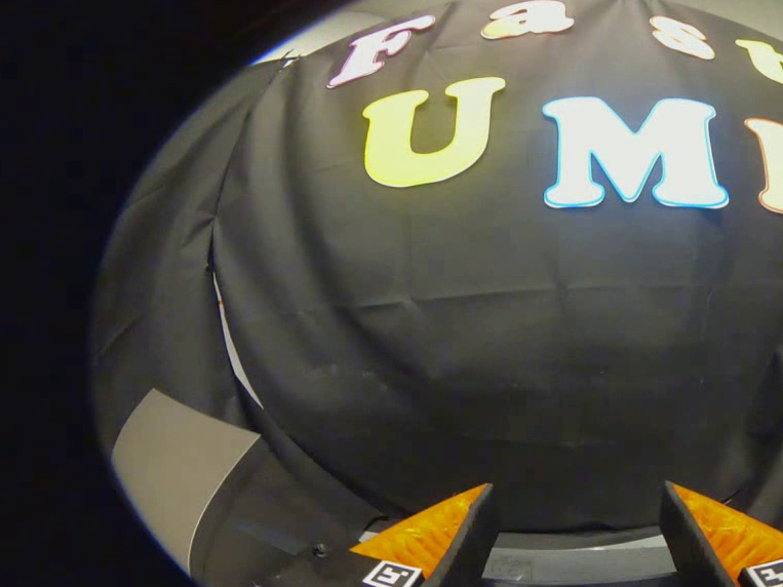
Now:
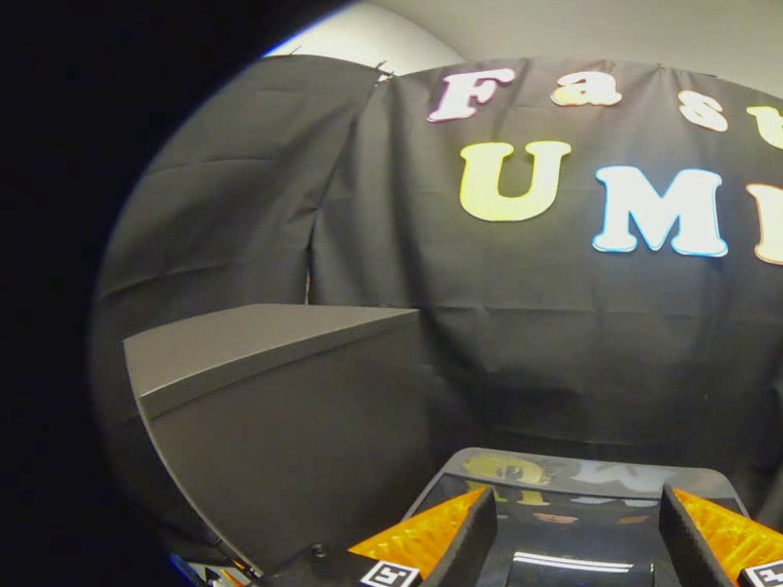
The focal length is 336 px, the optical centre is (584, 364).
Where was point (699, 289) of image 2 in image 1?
[692, 252]
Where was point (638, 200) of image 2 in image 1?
[603, 137]
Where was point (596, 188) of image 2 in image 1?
[544, 126]
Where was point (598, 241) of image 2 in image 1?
[552, 195]
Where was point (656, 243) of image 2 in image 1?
[631, 193]
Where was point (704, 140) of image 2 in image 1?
[687, 67]
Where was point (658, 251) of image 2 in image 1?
[634, 204]
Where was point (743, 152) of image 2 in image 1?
[737, 83]
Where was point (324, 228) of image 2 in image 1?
[223, 238]
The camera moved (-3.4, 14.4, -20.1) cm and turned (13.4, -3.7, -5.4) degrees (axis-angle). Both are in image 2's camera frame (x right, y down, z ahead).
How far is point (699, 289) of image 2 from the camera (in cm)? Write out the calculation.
Same point in image 1: (692, 252)
Lens distortion: too large to triangulate
Depth by eye: about 86.4 cm
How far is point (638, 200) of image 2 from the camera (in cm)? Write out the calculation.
Same point in image 1: (603, 137)
Lens distortion: too large to triangulate
Depth by eye: about 81.9 cm
